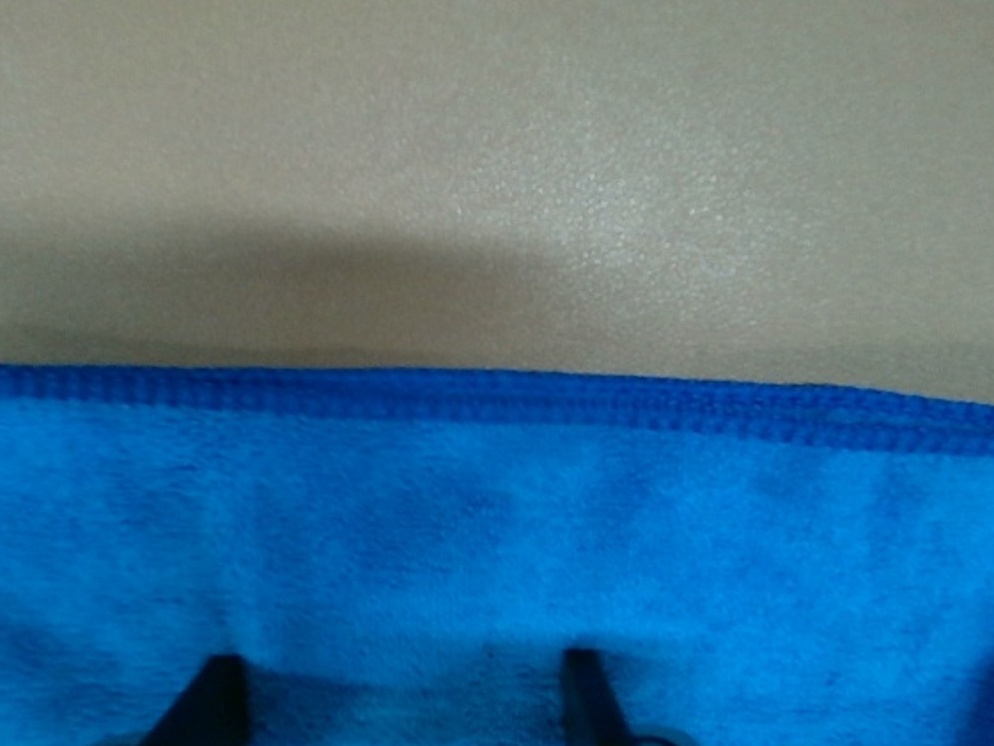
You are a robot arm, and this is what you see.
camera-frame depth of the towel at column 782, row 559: 14 centimetres
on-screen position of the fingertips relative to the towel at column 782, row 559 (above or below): Below
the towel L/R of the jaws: Right
